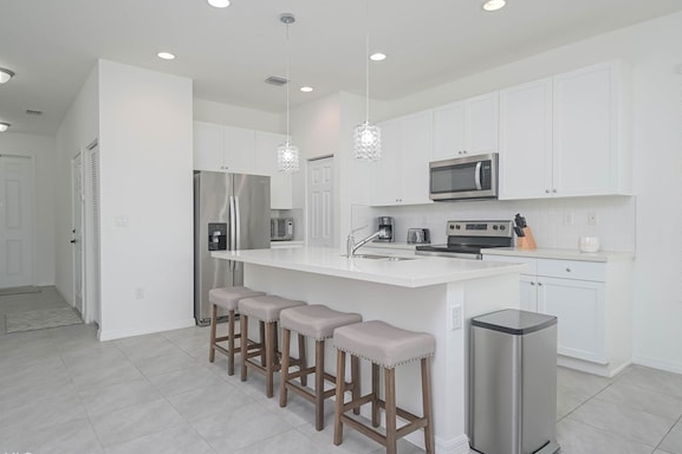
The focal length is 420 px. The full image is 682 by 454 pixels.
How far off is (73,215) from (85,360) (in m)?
2.93

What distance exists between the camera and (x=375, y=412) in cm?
236

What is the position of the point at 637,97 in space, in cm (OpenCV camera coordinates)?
(240, -105, 343)

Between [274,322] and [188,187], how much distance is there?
240cm

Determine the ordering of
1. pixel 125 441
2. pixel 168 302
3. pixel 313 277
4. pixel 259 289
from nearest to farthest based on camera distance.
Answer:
pixel 125 441 < pixel 313 277 < pixel 259 289 < pixel 168 302

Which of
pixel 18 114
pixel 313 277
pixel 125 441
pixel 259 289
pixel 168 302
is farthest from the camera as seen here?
pixel 18 114

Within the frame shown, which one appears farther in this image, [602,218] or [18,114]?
[18,114]

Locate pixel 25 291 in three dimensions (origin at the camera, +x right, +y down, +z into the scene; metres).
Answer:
(-5.23, 1.07, 6.79)

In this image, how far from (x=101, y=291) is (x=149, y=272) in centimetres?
47

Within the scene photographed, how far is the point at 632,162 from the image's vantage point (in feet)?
11.3

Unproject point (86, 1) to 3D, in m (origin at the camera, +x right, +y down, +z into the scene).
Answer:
(-1.82, -1.61, 2.91)

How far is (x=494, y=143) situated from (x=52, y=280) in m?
7.76

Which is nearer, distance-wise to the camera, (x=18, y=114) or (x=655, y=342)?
(x=655, y=342)

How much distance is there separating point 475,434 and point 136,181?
3774 mm

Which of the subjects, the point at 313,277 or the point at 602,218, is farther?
the point at 602,218

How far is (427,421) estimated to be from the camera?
2030mm

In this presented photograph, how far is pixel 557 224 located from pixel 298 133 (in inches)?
136

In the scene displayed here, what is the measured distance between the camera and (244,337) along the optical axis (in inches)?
119

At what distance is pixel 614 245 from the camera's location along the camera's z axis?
3.56 metres

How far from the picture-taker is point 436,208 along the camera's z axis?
4999mm

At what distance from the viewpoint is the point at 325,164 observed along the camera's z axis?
5.40 meters

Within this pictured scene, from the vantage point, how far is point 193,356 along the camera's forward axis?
358 cm

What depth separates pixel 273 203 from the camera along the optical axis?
5.77 metres
